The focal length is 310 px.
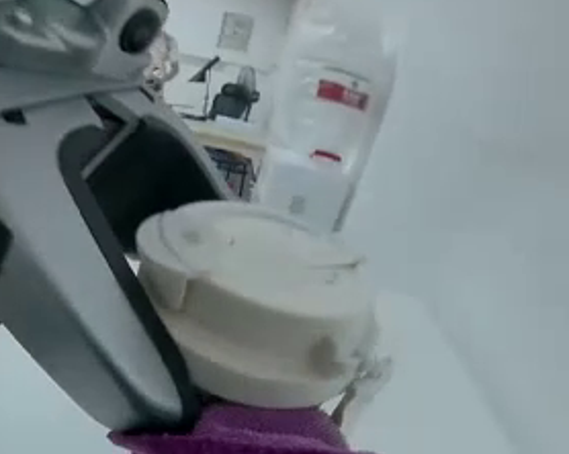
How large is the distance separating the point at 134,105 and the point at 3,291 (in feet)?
0.324

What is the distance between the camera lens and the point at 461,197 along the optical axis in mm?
586

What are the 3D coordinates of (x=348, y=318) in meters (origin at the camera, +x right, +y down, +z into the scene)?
(0.022, 0.029, 0.098)

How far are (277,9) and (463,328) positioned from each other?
16.900ft

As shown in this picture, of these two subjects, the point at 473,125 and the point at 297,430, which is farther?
the point at 473,125

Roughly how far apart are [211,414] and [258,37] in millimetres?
5254

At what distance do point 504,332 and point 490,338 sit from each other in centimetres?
2.7

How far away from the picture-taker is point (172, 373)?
0.082 meters

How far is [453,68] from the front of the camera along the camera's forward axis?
69.8 centimetres

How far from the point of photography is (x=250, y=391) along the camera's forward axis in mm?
87

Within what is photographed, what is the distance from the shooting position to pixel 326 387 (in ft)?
0.300

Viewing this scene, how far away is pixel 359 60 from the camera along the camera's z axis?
3.215 ft

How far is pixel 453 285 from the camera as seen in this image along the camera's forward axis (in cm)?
53.7

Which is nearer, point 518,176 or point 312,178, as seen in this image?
point 518,176

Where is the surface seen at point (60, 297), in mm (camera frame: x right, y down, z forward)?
(-56, 16, 64)

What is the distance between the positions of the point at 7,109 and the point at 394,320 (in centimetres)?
51.0

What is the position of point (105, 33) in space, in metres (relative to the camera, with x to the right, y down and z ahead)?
(-0.068, -0.082, 0.108)

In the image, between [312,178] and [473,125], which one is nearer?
[473,125]

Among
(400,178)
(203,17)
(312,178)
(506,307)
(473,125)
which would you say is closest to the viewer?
(506,307)

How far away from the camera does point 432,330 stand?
48.6 cm

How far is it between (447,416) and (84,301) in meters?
0.406

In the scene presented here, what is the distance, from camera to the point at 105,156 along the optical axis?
0.132 meters

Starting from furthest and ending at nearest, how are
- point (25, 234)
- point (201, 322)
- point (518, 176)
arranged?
point (518, 176) > point (201, 322) > point (25, 234)
